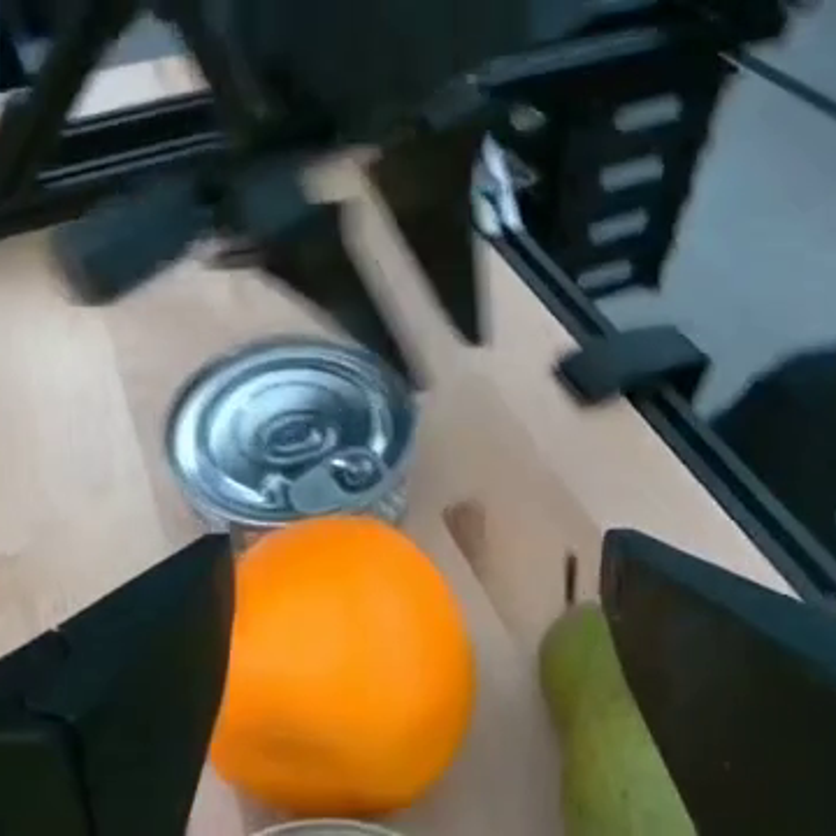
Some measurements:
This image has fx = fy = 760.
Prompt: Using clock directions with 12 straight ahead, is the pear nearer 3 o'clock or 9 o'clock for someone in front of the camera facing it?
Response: 9 o'clock

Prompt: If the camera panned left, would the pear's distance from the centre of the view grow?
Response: yes

